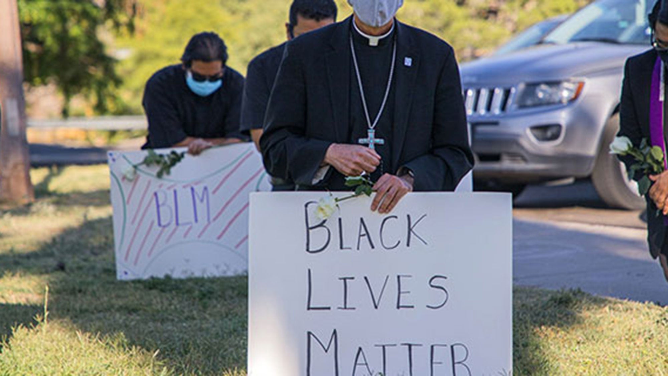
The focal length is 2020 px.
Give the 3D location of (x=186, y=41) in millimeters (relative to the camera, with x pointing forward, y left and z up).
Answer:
(71750, 5252, 5210)

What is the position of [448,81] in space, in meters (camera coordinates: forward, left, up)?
(7.33, -0.42, 0.39)

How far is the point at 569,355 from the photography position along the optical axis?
345 inches

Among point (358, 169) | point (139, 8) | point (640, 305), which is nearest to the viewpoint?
point (358, 169)

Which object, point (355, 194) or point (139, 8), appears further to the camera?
point (139, 8)

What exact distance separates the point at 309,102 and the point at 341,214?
1.59 feet

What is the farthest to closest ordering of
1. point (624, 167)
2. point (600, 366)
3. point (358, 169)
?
point (624, 167) > point (600, 366) > point (358, 169)

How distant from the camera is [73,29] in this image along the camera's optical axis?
136 feet

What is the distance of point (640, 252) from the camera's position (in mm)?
14305

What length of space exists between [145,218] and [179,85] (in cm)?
97

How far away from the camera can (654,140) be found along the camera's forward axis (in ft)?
28.6

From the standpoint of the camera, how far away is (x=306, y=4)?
11133 mm

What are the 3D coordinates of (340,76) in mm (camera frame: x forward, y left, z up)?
(7207, -24, 399)

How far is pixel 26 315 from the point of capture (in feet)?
35.7

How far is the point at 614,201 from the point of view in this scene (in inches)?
734

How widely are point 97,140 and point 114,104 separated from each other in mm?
24658

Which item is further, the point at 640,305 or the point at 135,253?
the point at 135,253

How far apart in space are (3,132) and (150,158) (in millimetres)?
9987

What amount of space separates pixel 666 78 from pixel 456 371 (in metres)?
2.06

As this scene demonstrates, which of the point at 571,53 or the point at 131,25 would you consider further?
the point at 131,25

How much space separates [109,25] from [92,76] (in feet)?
13.0

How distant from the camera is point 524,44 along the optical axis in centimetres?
2202

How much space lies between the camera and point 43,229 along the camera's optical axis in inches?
737
